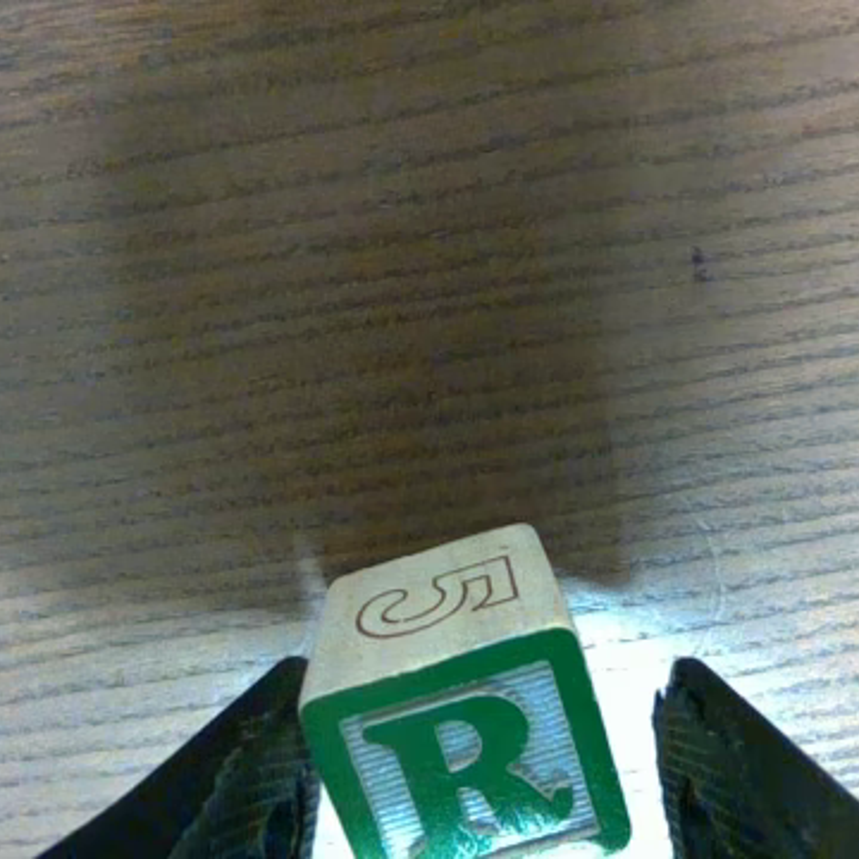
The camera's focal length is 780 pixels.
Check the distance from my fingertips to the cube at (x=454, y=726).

0.015 m.

